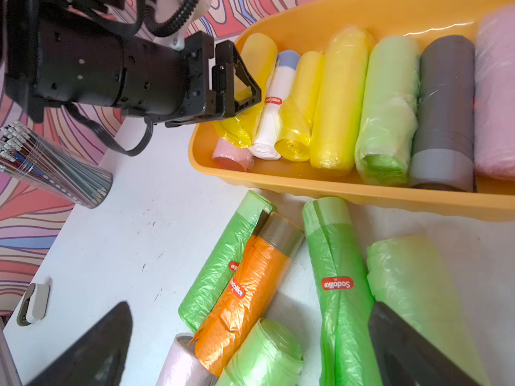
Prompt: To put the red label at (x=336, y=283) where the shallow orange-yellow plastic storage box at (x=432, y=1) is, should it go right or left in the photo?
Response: right

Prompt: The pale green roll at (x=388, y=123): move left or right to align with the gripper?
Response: left

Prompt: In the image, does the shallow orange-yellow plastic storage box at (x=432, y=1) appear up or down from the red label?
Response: up

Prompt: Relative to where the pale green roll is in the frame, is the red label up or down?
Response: down

